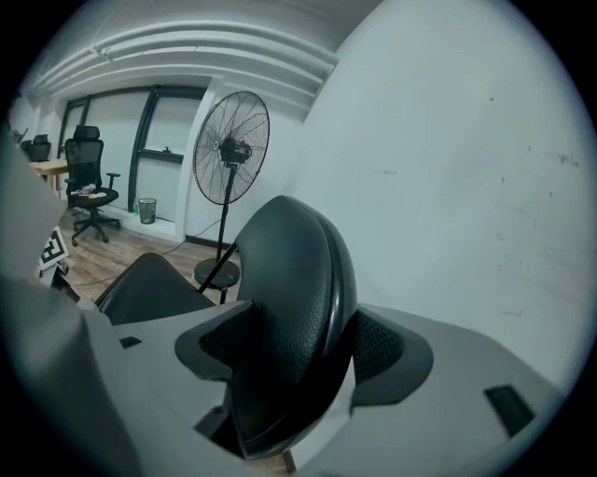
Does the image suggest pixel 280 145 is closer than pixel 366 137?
No

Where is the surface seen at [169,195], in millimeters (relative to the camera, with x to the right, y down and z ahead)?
(-1595, -506, 1341)

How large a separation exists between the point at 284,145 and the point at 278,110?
0.377 meters

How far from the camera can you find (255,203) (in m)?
1.416

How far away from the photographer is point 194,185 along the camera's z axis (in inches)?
46.97

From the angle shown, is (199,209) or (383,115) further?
(199,209)

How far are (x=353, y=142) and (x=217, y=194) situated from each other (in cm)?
92.1

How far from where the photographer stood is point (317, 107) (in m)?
0.890

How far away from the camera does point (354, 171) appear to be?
34.7 centimetres

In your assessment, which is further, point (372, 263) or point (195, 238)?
point (195, 238)

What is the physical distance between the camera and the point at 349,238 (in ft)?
1.040

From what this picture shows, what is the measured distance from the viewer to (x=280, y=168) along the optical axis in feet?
4.396

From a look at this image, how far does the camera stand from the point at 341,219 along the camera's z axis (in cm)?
36.1

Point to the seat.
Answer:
[149, 284]

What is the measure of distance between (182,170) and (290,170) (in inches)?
42.41

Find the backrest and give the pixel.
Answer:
(289, 270)

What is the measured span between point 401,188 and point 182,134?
2.096m

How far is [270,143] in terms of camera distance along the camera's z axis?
123.0 cm

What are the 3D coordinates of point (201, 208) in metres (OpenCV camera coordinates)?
(-1.023, -0.293, 1.292)
